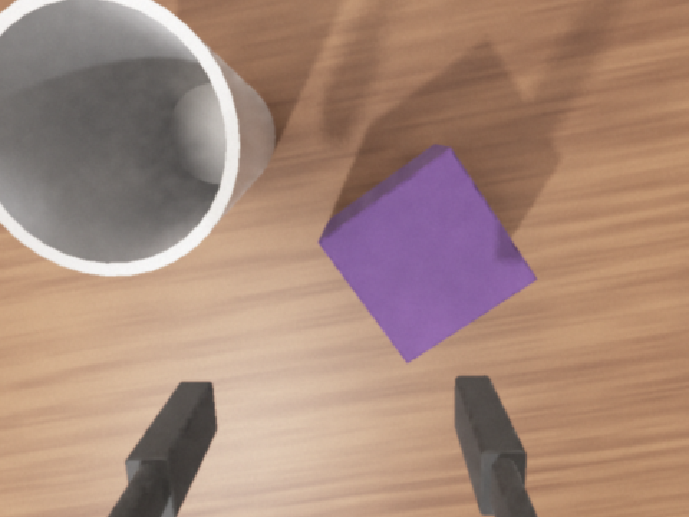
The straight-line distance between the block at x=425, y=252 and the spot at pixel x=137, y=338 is 15 centimeters.
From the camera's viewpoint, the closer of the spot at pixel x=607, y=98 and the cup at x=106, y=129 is the cup at x=106, y=129.
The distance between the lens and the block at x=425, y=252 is 20 centimeters.
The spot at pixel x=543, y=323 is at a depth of 27 centimeters.
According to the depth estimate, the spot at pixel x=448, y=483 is 28 centimeters from the camera.
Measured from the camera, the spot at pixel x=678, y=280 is 26 centimeters away.
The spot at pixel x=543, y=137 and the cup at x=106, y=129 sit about 17 centimeters from each other.
